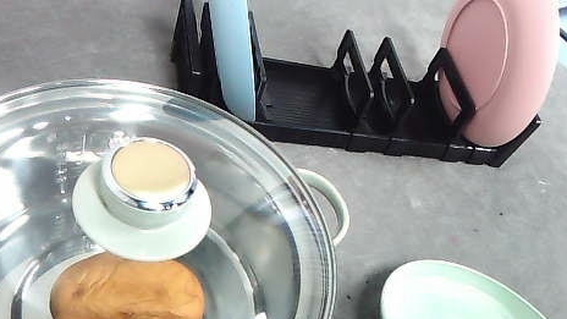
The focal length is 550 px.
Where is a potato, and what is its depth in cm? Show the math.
Location: (110, 298)
Edges: (52, 293), (203, 309)
Size in pixels = √((203 - 52)² + (309 - 293)²) = 152 px
Real size ≈ 9.2 cm
Depth = focal length · real size / size in pixels = 550 · 9.2 / 152 = 33.3 cm
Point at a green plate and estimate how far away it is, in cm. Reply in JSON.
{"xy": [446, 313], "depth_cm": 53.7}
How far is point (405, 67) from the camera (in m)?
0.767
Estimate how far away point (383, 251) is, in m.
0.561
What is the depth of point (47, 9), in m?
0.605
